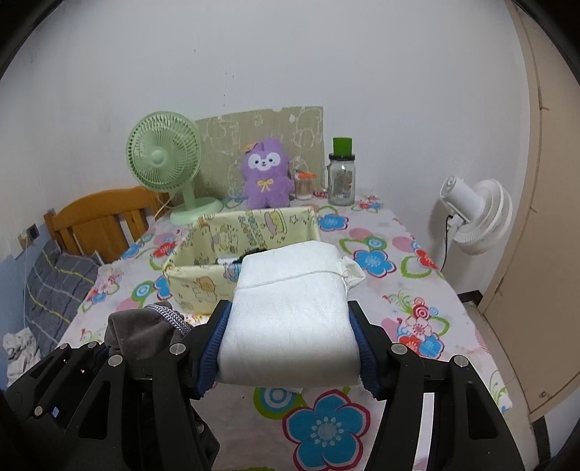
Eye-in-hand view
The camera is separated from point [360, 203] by 601 mm.
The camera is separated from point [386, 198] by 725 mm.
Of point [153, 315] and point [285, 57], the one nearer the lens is point [153, 315].
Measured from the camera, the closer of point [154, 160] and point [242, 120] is point [154, 160].
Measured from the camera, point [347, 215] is 543 mm away.
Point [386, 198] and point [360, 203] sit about 196 mm from each other.
